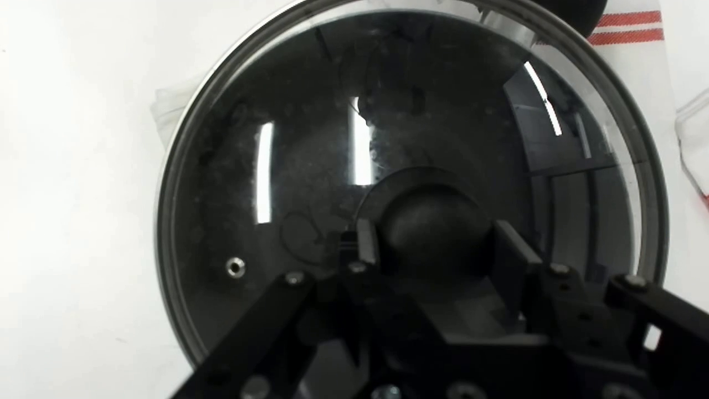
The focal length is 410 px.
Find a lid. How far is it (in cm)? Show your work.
Position in the image: (373, 98)
Edges: (160, 189), (653, 147)
Size in pixels = √((653 − 160)² + (189 − 147)²) = 495 px
Actual size ≈ 24.4 cm
Distance = focal length × actual size / size in pixels = 410 × 24.4 / 495 = 20.2 cm
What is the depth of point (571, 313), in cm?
9.9
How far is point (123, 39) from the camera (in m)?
0.31
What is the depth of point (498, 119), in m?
0.20
